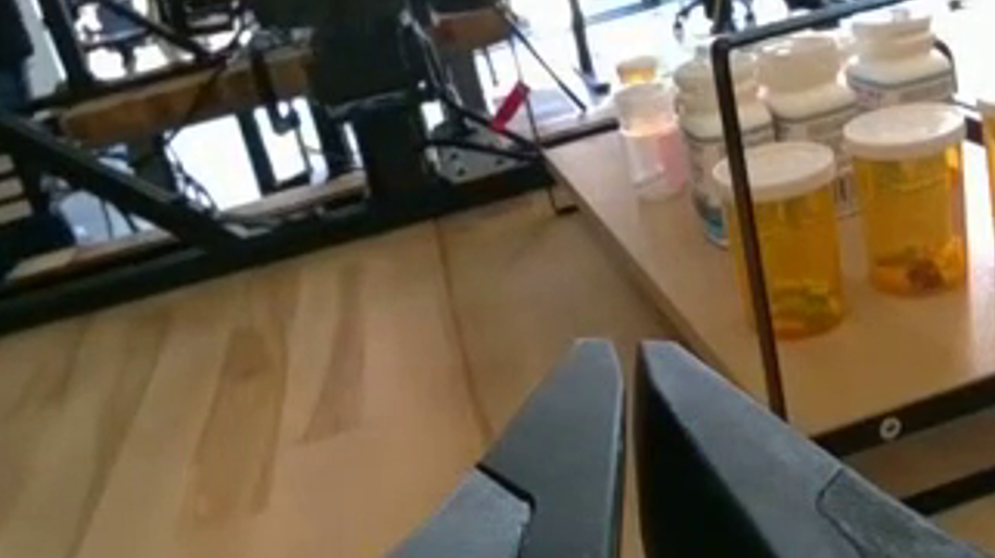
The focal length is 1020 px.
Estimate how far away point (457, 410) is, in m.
0.480
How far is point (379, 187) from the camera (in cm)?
74.1
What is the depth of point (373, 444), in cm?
46.7
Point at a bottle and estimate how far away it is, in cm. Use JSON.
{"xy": [689, 131], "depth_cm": 45.6}
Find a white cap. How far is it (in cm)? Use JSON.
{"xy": [903, 131], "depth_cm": 36.6}
